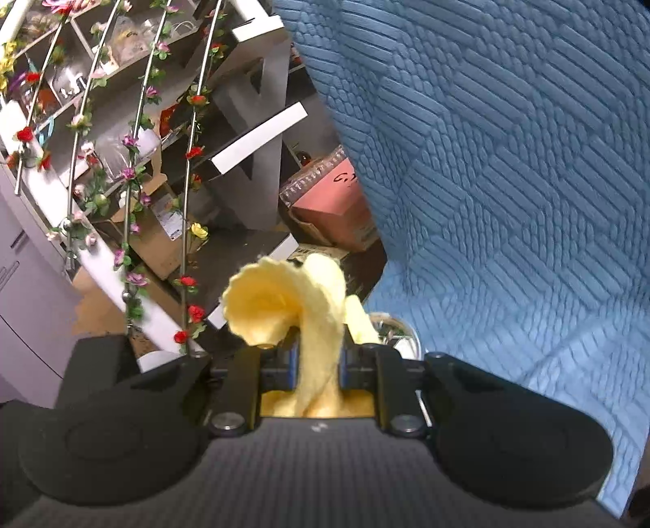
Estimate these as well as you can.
Input: Give me the range from the camera to pixel column 270, row 437. Give it in millimeters.
Output: Around 53 millimeters
Input: Nearer to camera: pixel column 428, row 188, or pixel column 448, row 140?
Output: Pixel column 448, row 140
Input: How far does pixel column 271, row 213 lie from the point of view of this shot, in millimeters?
Output: Around 909 millimeters
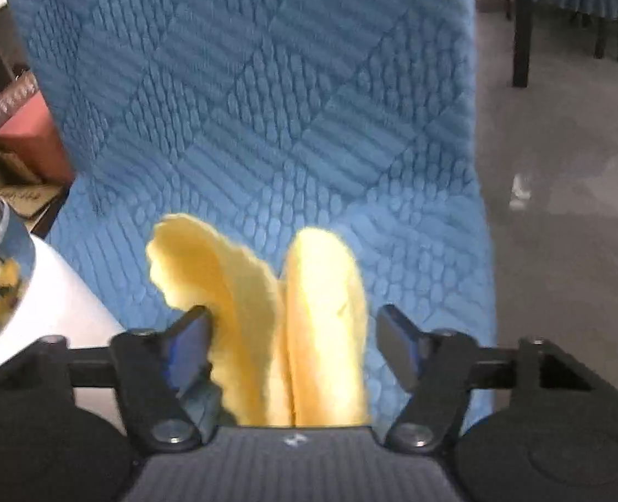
Input: Give me the range from the camera to pixel column 552, row 211. Give it in millimeters.
Output: Around 739 millimeters
Input: Nearer to camera: pixel column 173, row 143, or pixel column 176, row 408?
Output: Pixel column 176, row 408
Input: How far does pixel column 32, row 18 lie from the point of view of this shot, in millimeters?
Output: Around 223 millimeters
